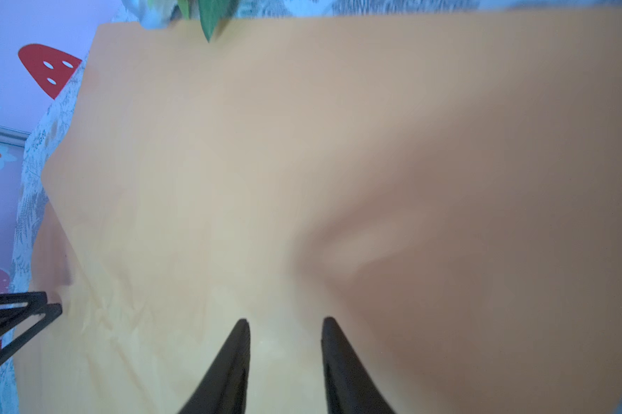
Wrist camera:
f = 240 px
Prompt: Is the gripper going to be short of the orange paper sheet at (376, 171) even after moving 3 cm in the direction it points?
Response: Yes.

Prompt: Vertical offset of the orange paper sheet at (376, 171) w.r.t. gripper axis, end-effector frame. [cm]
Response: 4.8 cm up.

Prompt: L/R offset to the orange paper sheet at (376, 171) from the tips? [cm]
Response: 4.3 cm right.

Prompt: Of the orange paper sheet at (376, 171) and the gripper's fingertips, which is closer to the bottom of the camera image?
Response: The gripper's fingertips.

